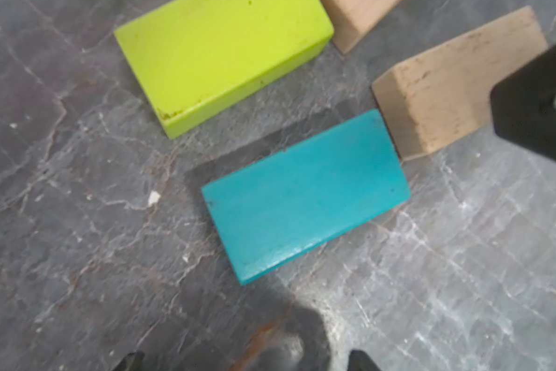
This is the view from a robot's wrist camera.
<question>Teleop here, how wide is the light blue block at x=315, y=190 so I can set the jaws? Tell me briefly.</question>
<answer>Roughly 2.8 centimeters.</answer>
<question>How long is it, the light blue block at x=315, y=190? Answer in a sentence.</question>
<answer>I'd guess 6.1 centimeters.</answer>
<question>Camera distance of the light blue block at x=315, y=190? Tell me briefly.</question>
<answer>9.6 centimeters, roughly.</answer>
